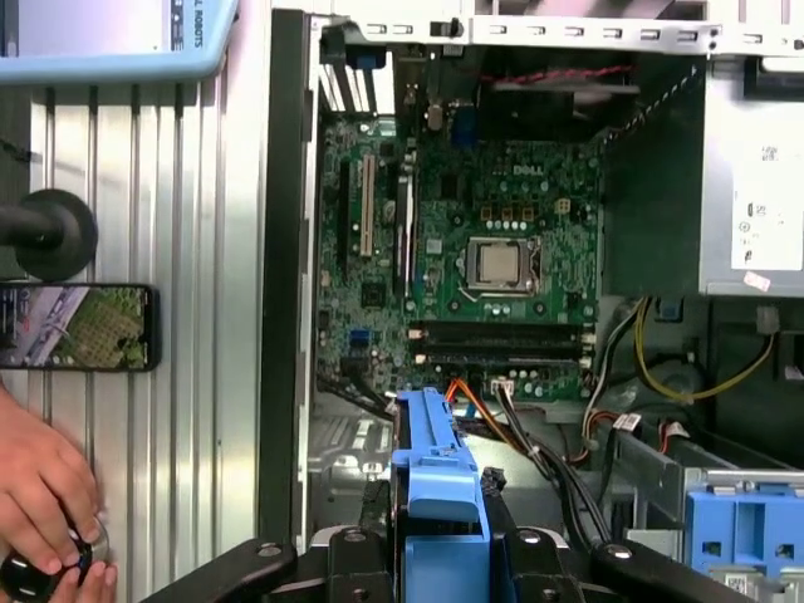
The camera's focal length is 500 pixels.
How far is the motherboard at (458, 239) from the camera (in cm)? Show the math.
Real span ≈ 20.6 cm
Endpoints: (448, 381), (465, 145)
Span in the image = √((465 − 448)² + (381 − 145)²) = 237 px
Distance from the camera = focal length × real span ÷ span in the image = 500 × 20.6 ÷ 237 = 43.5 cm
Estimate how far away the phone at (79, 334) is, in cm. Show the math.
Real span ≈ 7.7 cm
Endpoints: (79, 369), (80, 284)
Span in the image = √((80 − 79)² + (369 − 284)²) = 85 px
Distance from the camera = focal length × real span ÷ span in the image = 500 × 7.7 ÷ 85 = 45.3 cm
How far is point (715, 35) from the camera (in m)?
0.281
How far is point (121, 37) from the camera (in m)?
0.423
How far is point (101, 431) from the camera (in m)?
0.455
